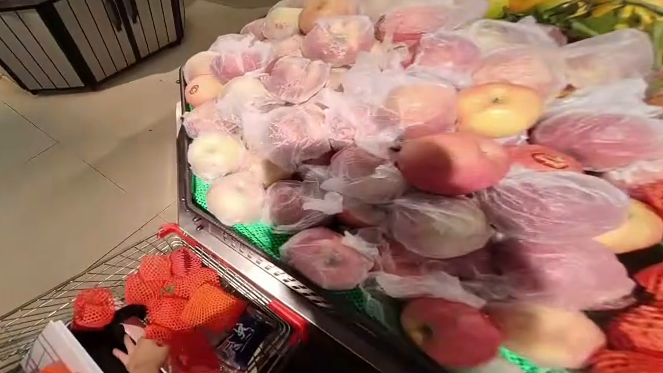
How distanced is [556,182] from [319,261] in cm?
22.7

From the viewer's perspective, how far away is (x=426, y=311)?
0.427m

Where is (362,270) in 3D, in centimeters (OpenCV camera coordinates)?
(2.5, 12.0, 41.4)

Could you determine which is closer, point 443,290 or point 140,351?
point 443,290

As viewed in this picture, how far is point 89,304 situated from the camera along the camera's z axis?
552mm

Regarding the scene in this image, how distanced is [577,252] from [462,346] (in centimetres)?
15.4

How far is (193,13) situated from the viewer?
190.8 cm

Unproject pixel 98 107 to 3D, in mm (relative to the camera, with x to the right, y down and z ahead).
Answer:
(-1269, -604, 1468)

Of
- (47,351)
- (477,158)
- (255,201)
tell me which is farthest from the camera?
(47,351)

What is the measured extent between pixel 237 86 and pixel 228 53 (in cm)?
7.9

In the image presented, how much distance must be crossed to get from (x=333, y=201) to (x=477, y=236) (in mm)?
129

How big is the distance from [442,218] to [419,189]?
0.047 m

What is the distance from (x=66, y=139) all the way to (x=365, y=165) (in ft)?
5.737

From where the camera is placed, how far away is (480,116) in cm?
44.6

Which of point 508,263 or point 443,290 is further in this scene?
point 508,263

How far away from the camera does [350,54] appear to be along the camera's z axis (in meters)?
0.491

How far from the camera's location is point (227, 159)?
444mm

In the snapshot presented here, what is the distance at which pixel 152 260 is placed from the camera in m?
0.712

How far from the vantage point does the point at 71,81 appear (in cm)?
134.4

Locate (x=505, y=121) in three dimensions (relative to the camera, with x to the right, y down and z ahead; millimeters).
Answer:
(165, -96, 451)

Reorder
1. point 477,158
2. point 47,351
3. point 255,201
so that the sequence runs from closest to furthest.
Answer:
1. point 477,158
2. point 255,201
3. point 47,351

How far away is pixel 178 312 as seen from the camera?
725 millimetres
